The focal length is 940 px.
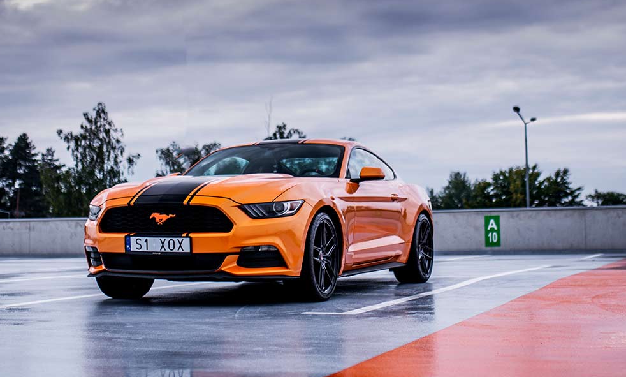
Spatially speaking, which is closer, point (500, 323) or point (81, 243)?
point (500, 323)

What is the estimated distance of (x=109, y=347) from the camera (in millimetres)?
5376

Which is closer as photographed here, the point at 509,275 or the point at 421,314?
the point at 421,314

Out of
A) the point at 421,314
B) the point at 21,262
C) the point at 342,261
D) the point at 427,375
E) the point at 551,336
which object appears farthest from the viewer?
the point at 21,262

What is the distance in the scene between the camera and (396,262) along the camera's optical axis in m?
9.98

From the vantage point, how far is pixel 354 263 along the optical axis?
880 centimetres

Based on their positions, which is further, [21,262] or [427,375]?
[21,262]

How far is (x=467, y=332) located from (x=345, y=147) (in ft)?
12.3

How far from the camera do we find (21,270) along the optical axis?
15486 millimetres

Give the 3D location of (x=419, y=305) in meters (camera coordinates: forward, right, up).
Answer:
(7.72, 0.87, -0.96)

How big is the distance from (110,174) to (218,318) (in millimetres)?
73780

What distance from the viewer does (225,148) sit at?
383 inches

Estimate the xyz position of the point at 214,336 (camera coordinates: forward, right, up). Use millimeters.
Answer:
(5812, -606, -910)

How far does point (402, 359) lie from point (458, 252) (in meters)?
19.1

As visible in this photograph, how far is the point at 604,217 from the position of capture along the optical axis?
22575 millimetres

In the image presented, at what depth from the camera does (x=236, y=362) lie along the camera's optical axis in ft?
15.7

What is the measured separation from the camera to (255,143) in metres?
9.59

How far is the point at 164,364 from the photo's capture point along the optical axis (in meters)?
4.71

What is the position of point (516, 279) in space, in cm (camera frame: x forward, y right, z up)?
(1064, 229, -103)

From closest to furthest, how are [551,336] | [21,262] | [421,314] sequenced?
1. [551,336]
2. [421,314]
3. [21,262]

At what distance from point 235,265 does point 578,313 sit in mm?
2648

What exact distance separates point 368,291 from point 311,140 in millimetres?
1647

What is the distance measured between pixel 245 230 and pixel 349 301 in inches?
52.8
